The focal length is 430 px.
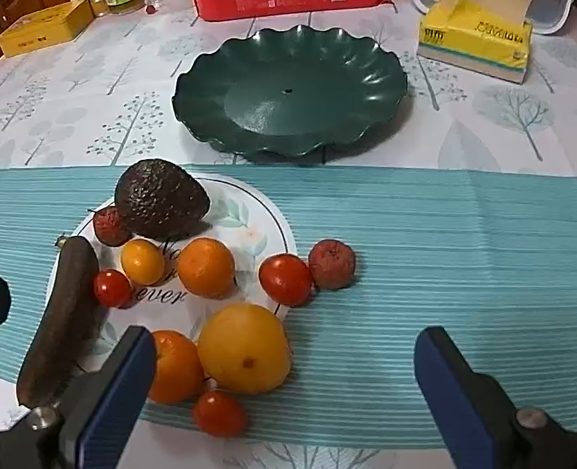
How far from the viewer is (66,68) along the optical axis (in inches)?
21.81

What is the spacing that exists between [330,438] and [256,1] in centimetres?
56.9

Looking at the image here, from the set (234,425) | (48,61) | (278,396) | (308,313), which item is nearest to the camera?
(234,425)

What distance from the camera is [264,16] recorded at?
0.57 m

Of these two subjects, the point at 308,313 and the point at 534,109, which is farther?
the point at 534,109

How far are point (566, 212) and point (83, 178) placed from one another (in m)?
0.45

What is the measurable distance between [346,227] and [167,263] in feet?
0.46

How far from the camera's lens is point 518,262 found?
11.16 inches

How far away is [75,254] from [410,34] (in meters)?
0.48

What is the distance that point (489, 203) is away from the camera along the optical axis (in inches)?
12.61

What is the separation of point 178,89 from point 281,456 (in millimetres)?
363

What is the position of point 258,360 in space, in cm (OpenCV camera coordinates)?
(-1.6, 6.8, 22.0)

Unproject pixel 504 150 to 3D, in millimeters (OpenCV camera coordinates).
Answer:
(204, -78, 357)

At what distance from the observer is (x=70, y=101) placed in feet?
1.60

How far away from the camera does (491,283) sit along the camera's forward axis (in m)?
0.28

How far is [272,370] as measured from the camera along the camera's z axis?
22.5cm

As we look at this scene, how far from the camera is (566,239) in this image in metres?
0.29

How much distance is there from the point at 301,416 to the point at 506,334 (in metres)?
0.14

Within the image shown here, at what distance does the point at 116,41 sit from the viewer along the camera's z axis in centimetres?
58.9

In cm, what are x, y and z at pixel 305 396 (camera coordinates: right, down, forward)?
(1.0, 9.9, 24.4)

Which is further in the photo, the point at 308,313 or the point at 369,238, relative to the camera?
the point at 369,238

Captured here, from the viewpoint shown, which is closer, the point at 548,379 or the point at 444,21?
the point at 548,379

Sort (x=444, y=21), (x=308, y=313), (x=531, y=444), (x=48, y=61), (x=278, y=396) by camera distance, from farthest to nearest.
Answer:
(x=48, y=61), (x=444, y=21), (x=308, y=313), (x=278, y=396), (x=531, y=444)
